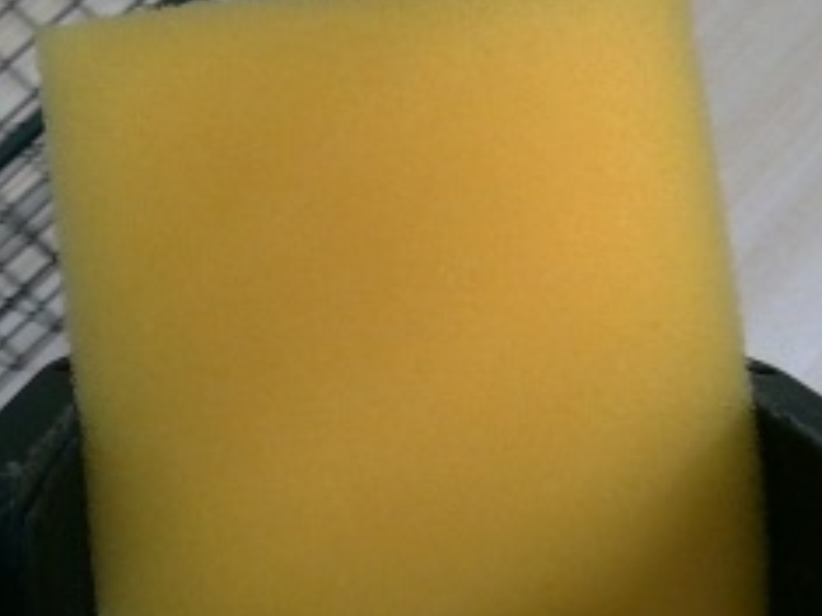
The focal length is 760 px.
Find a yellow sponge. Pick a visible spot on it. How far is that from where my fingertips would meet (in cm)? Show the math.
Where the fingertips would meet: at (400, 390), depth ≈ 11.4 cm
Yellow sponge: at (400, 355), depth ≈ 7.3 cm
Ahead = object depth − fingertip depth = 7.3 − 11.4 = -4.1 cm
Right of the fingertips ≈ -0.3 cm
Down from the fingertips ≈ -0.6 cm
Straight-line distance = √(ahead² + right² + down²) = √((-4.1)² + (-0.3)² + (-0.6)²) = 4.2 cm
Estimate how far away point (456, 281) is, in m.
0.073
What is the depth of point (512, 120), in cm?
7.3
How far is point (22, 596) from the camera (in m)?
0.067
